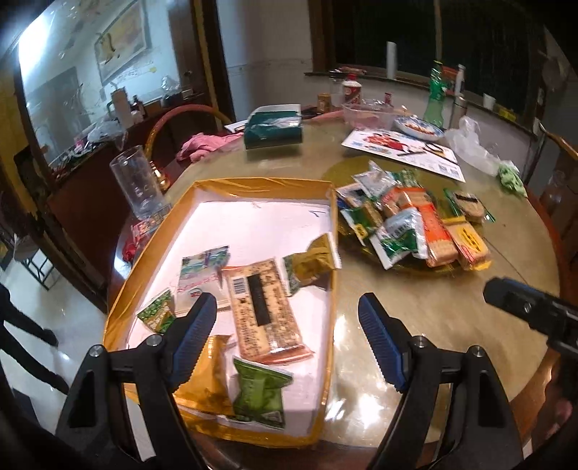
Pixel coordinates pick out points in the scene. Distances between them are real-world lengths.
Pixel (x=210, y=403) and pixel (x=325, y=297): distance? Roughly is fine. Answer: 6 inches
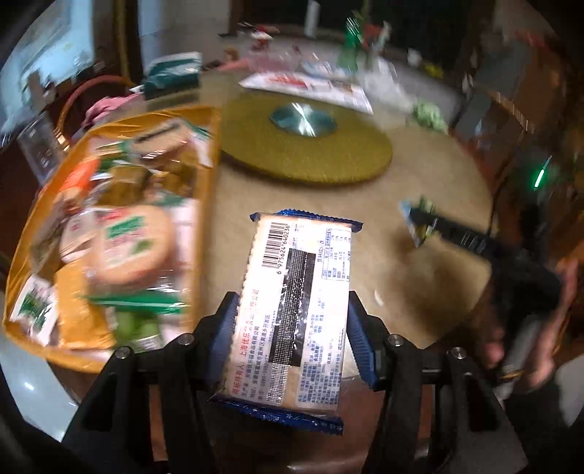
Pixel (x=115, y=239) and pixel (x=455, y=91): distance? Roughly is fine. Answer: 82 inches
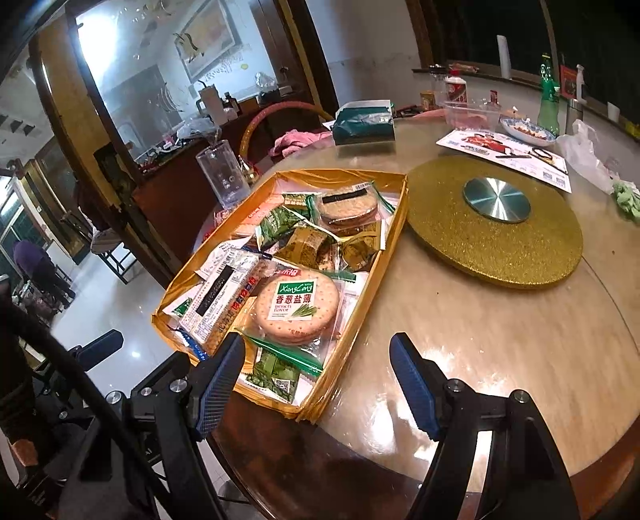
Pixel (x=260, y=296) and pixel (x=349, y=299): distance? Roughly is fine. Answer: 3 inches
